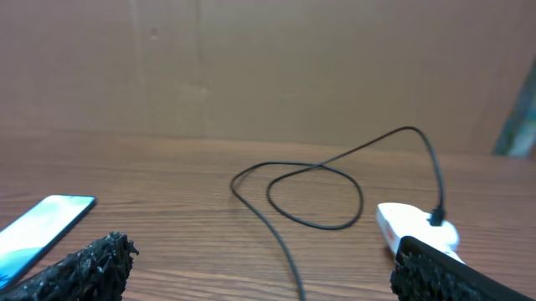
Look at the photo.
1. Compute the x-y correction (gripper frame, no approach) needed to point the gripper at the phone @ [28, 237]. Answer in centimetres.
29.0 cm left / 16.3 cm down.
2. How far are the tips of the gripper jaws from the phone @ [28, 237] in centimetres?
About 37.8 cm.
